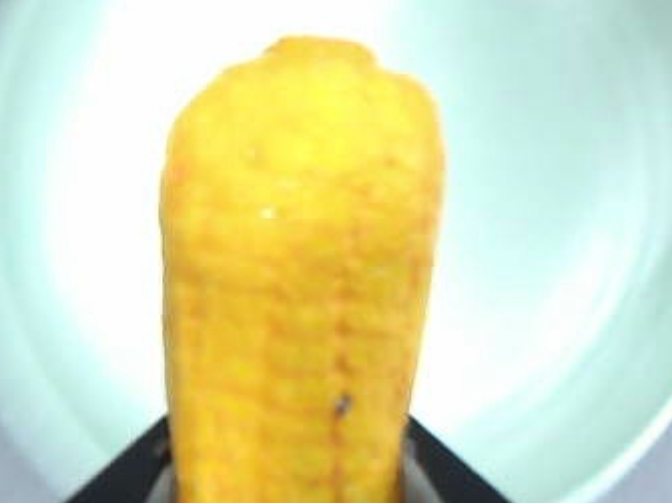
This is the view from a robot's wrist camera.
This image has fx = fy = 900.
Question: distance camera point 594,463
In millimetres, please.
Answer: 253

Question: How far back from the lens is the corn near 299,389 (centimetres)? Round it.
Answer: 10

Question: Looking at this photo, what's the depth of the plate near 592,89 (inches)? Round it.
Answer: 10

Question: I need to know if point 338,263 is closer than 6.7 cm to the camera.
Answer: No

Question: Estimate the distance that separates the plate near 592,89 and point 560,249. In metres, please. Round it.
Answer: 0.05

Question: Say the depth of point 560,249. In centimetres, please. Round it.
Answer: 26

